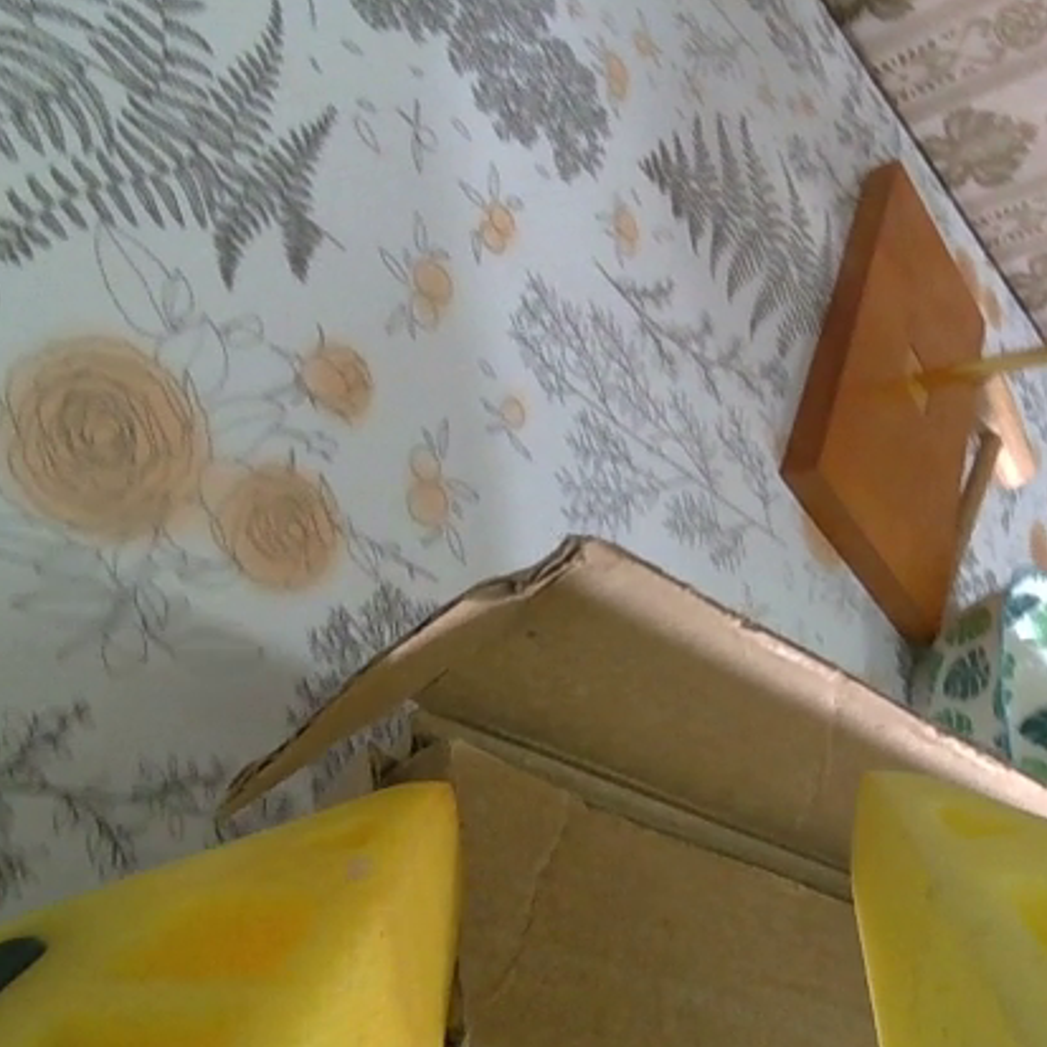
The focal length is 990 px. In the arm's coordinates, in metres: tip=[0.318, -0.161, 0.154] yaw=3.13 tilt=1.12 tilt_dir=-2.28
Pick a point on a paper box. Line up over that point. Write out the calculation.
Paper box: at (683, 718)
Spot straight below the gripper: (546, 824)
Gap right in the image ≈ 0.013 m
Gap up in the image ≈ 0.011 m
Image right, in the arm's axes = (cos(yaw), sin(yaw)) = (cos(3.13), sin(3.13)) = (-1.000, 0.012)
Image up, in the arm's axes = (-sin(yaw), cos(yaw)) = (-0.012, -1.000)
Move = gap right * image right + gap up * image up = 0.013 * (-1.000, 0.012) + 0.011 * (-0.012, -1.000) = (-0.013, -0.011) m
Target = tip + move = (0.318, -0.161) + (-0.013, -0.011) = (0.305, -0.172) m
Length of the move = sqrt((-0.013)^2 + (-0.011)^2) = 0.017 m
Lined up before moving (within 0.02 m)? 0.017 < 0.02, so yes
